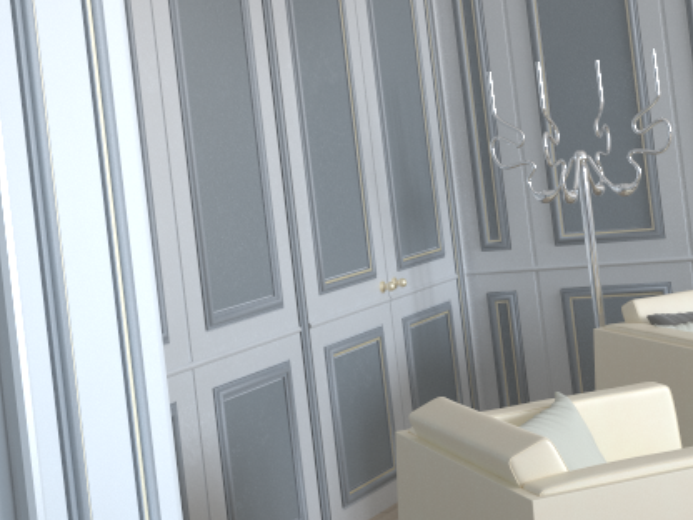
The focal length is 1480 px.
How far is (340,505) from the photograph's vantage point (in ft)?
15.4

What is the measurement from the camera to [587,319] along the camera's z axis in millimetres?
5406

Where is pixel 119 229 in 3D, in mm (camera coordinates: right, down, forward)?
(-324, -45, 2114)

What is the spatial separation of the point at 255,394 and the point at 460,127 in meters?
1.67

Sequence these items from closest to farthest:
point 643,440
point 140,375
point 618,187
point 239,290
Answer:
point 140,375 < point 643,440 < point 239,290 < point 618,187

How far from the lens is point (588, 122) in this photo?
5.30m

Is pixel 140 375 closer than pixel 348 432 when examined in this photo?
Yes

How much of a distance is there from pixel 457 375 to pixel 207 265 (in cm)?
164

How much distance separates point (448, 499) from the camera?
3131 mm

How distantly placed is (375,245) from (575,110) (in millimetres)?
935

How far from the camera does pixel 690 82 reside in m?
5.11

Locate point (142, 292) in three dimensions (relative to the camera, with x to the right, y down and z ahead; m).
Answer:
(-0.30, 0.05, 2.17)

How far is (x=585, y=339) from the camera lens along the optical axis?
17.8 feet

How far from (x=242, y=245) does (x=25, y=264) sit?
7.66ft

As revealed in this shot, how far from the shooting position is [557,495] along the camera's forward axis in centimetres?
271

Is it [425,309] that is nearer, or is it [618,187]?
[618,187]

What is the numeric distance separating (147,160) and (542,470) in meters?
1.53

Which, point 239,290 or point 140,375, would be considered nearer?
point 140,375

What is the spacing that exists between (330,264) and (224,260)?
0.61 metres

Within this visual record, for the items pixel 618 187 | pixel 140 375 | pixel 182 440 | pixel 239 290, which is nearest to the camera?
pixel 140 375

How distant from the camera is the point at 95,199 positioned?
2.09 metres

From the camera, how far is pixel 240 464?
4.21 m

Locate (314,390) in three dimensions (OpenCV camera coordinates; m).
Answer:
(-0.10, 0.39, 4.57)
